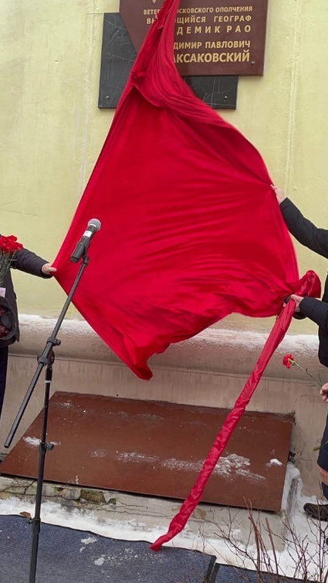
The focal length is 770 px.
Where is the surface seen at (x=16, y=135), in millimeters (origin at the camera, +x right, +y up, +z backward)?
(-1120, 1184, -5848)

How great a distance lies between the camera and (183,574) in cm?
392

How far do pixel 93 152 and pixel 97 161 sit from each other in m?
0.77

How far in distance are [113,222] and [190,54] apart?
1426 mm

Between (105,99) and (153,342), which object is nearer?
(153,342)

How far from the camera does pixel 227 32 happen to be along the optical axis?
5.30 metres

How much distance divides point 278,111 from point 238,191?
909 millimetres

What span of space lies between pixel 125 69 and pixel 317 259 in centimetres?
194

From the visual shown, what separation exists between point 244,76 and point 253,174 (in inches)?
39.7

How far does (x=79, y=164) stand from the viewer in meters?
5.71

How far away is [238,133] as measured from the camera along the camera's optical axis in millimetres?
4585

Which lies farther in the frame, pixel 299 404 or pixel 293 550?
pixel 299 404

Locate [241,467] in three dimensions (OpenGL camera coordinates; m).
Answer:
(0.44, -1.01, -4.49)

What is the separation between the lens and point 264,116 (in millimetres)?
5289

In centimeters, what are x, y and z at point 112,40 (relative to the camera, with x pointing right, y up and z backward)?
(-38, 182, -559)

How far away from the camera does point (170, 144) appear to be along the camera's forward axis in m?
4.78

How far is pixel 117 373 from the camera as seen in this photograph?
545cm

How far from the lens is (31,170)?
229 inches

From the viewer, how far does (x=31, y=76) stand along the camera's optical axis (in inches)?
228

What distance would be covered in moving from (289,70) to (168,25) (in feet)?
2.95
